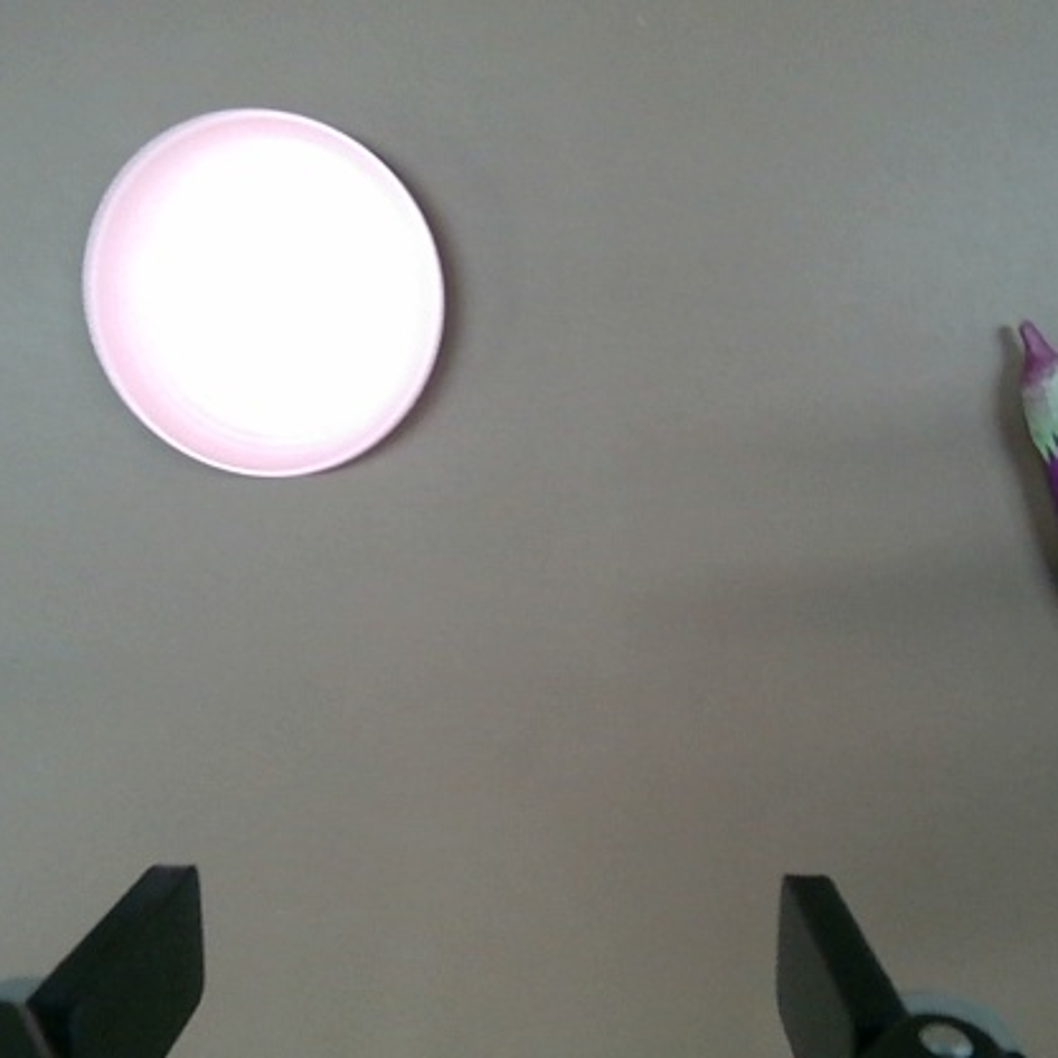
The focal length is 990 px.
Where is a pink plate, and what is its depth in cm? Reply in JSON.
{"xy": [260, 262], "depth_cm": 55.8}
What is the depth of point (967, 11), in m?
0.539
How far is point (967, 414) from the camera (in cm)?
58.0
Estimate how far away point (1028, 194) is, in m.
0.557
